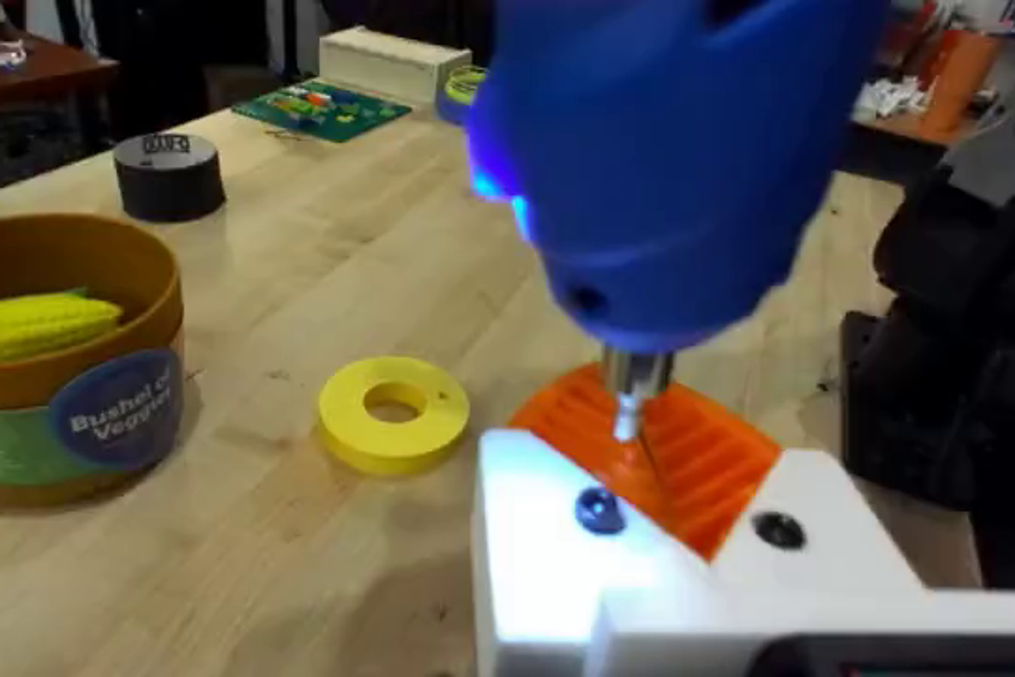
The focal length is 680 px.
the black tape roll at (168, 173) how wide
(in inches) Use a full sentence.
The span of the black tape roll at (168, 173) from edge to edge is 3.2 in.
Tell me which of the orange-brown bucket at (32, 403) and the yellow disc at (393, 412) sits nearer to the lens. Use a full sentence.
Of the orange-brown bucket at (32, 403) and the yellow disc at (393, 412), the lower depth value goes to the orange-brown bucket.
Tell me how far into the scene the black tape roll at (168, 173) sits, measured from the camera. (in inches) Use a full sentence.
The black tape roll at (168, 173) lies at roughly 22.2 in from the camera.
